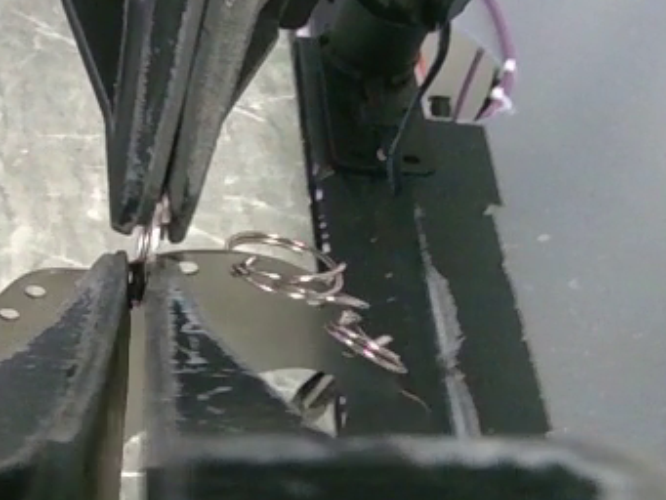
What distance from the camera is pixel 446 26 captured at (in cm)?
52.3

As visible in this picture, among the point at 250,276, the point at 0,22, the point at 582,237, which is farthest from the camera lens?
the point at 582,237

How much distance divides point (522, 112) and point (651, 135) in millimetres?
97

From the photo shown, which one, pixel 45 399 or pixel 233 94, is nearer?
pixel 45 399

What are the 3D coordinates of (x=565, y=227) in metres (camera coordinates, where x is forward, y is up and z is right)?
(0.573, 0.016, 0.144)

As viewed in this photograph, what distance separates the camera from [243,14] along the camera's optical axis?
0.137m

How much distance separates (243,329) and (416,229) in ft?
1.253

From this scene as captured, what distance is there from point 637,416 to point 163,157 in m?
0.438

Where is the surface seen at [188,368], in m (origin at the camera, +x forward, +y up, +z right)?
(0.094, -0.013, -0.016)

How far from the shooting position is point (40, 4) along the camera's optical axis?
54.4cm

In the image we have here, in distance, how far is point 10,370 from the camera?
91mm

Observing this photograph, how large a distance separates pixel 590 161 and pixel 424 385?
22.4 cm

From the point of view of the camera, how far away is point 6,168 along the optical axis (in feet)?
1.549

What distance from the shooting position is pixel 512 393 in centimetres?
49.5

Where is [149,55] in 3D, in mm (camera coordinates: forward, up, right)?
(134, 32, -30)

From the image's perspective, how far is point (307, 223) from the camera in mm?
518

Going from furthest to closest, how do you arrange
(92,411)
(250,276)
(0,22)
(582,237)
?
(582,237)
(0,22)
(250,276)
(92,411)

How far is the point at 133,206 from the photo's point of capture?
13.7 cm

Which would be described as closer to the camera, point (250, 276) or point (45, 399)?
point (45, 399)

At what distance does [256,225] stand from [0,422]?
0.431 m

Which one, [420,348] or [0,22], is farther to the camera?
[0,22]

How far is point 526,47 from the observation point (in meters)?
0.657
